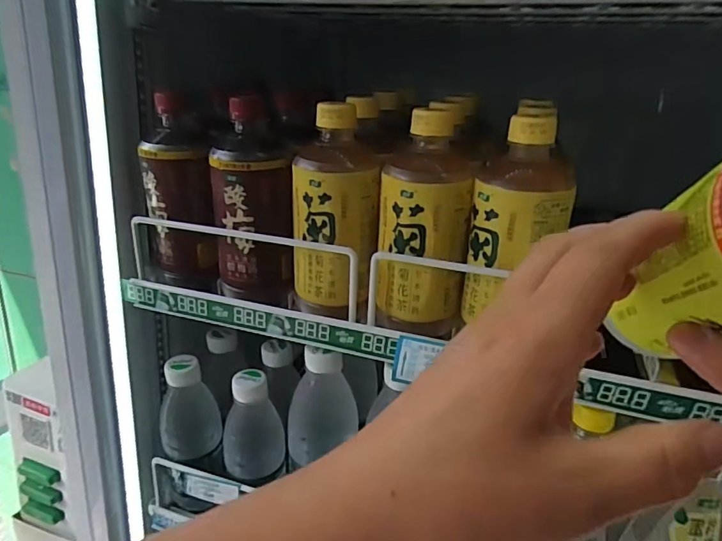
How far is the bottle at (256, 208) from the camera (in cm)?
41.8
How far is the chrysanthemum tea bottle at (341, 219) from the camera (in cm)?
39.0
